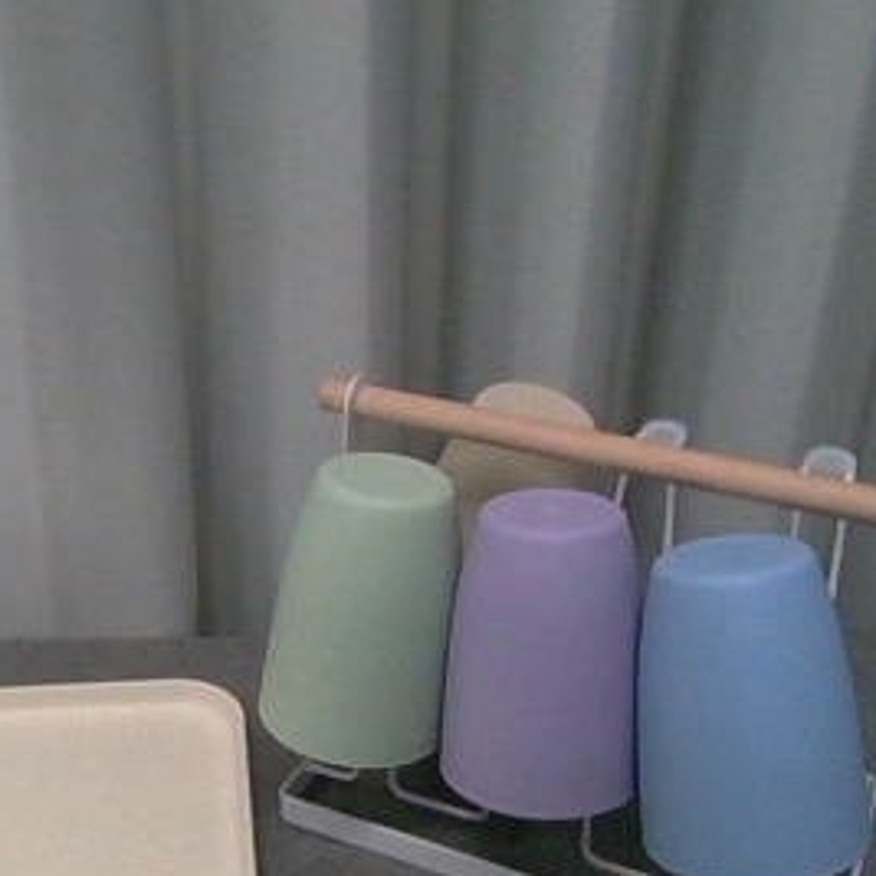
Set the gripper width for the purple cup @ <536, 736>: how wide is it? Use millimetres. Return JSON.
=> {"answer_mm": 64}
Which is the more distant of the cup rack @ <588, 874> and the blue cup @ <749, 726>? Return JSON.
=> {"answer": "cup rack"}
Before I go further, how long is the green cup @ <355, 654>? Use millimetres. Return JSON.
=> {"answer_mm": 121}
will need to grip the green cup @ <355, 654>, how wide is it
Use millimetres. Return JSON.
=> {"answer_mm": 66}
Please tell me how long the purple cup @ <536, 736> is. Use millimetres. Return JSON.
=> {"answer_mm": 117}
